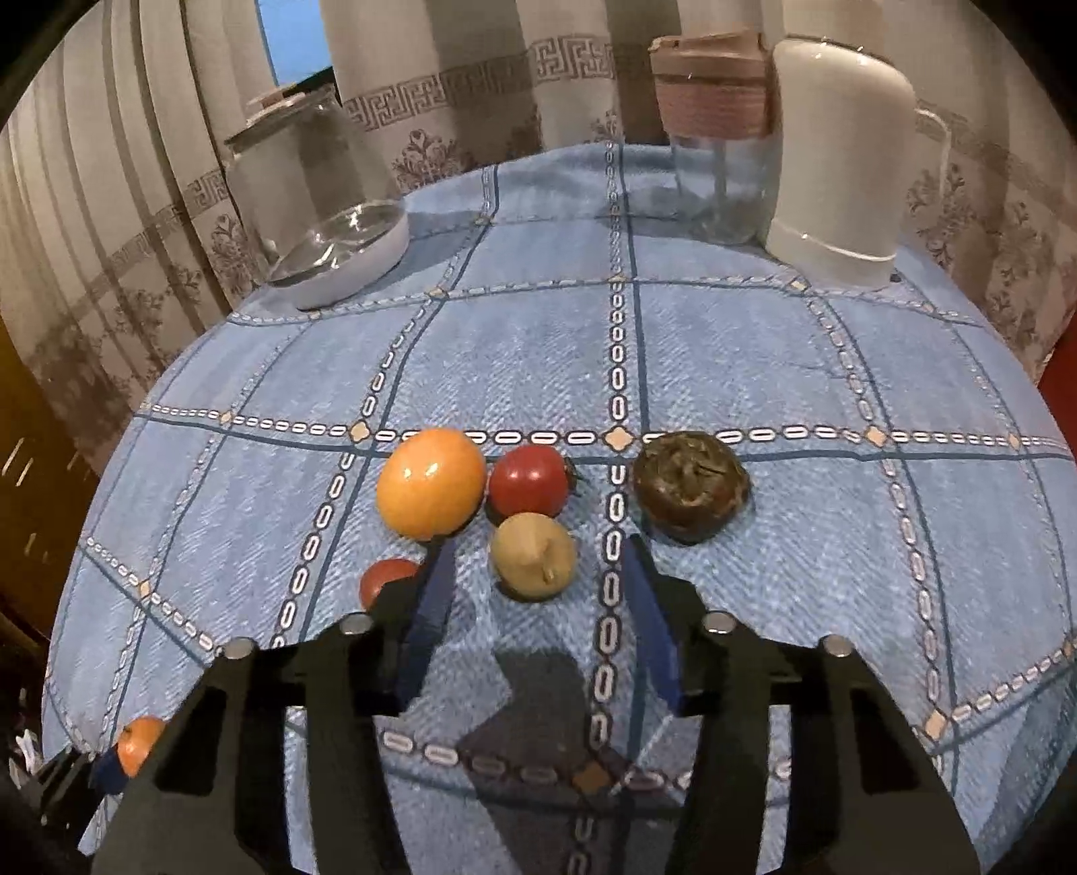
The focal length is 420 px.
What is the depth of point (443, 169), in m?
0.426
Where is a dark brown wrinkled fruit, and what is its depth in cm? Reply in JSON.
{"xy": [690, 481], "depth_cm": 13.0}
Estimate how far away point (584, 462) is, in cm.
16.7
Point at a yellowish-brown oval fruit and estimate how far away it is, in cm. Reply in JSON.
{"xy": [532, 551], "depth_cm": 12.3}
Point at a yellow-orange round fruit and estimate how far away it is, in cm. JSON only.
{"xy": [431, 484], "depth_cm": 13.8}
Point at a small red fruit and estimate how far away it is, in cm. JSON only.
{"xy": [529, 481], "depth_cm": 14.0}
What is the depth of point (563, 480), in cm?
14.2
